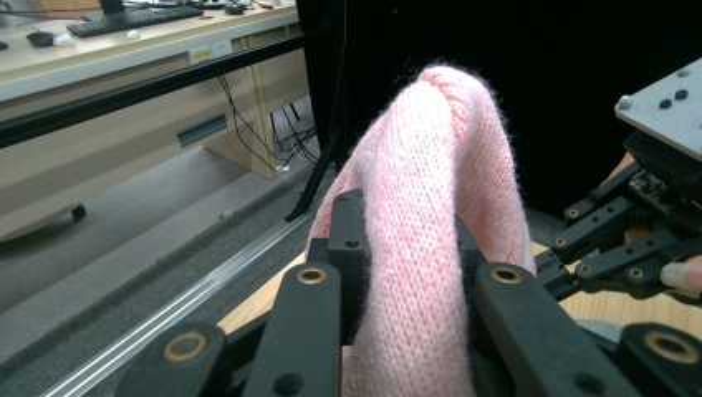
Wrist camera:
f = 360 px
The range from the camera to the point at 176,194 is 1.64 meters.
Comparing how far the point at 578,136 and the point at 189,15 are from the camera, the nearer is the point at 578,136.
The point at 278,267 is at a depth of 1.31 meters.
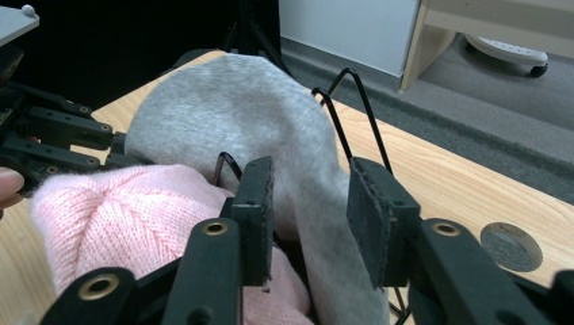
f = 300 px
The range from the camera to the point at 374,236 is 0.08 meters.
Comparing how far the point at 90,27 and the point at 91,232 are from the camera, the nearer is the point at 91,232.
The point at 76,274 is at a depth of 0.08 meters.
